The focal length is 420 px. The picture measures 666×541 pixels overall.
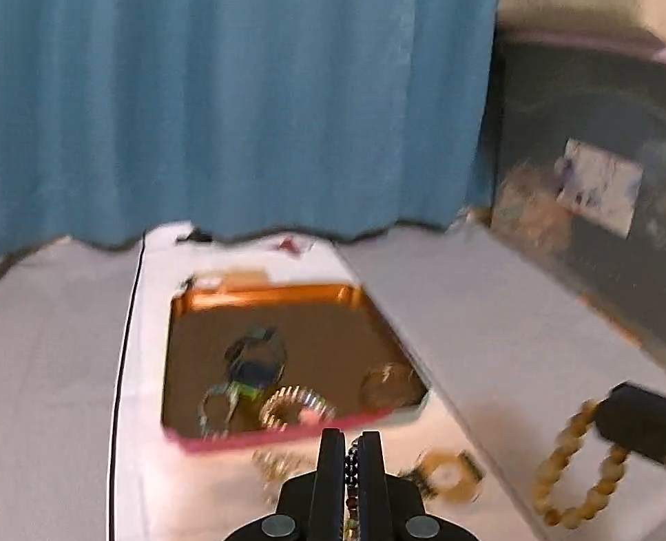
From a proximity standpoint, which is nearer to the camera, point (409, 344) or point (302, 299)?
point (409, 344)

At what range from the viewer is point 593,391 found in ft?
1.370

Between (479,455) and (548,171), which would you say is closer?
(479,455)

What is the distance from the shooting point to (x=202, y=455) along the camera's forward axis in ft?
1.046

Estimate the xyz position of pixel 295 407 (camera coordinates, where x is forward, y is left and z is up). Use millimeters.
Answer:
(376, 35, -126)

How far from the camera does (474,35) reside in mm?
625

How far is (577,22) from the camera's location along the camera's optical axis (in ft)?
1.540

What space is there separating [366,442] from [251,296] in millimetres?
464

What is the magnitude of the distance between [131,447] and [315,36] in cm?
59.1

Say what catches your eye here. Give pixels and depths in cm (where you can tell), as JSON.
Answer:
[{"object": "gold toothed bangle", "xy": [297, 407]}, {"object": "thin beaded bracelet", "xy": [352, 500]}, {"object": "chunky tan bead bracelet", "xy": [576, 472]}, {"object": "gold-and-dark bracelet", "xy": [449, 475]}, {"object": "table", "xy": [12, 451], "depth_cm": 28.5}]

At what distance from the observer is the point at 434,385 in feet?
1.387

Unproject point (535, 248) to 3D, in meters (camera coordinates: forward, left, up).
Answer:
(0.738, -0.380, 0.052)

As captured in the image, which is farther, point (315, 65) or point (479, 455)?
point (315, 65)

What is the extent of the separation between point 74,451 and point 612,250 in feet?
2.406

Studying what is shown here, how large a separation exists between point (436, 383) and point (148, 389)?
29.9 centimetres

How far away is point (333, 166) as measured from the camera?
66.6 cm

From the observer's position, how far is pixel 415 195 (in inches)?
30.66

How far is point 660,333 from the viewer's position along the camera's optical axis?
475mm
